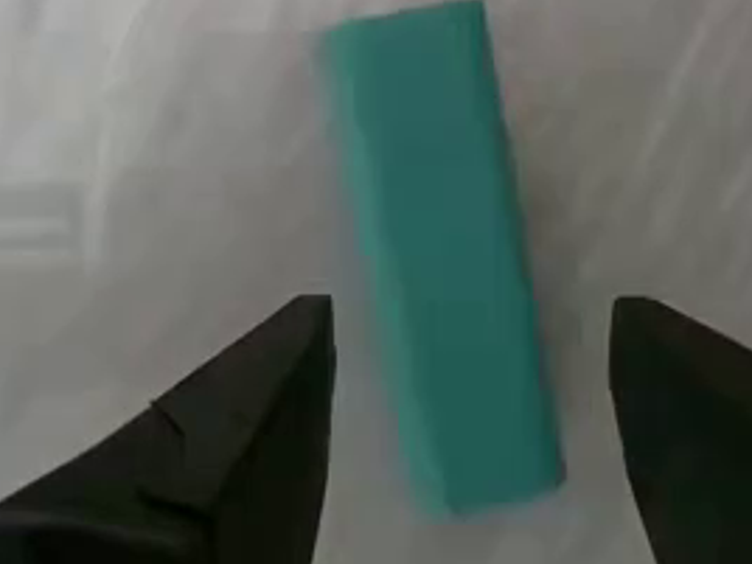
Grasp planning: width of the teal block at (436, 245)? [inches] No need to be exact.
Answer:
1 in.
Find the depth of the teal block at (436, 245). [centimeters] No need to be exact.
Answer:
13 cm.
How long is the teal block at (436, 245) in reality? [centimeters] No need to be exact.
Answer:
7 cm.
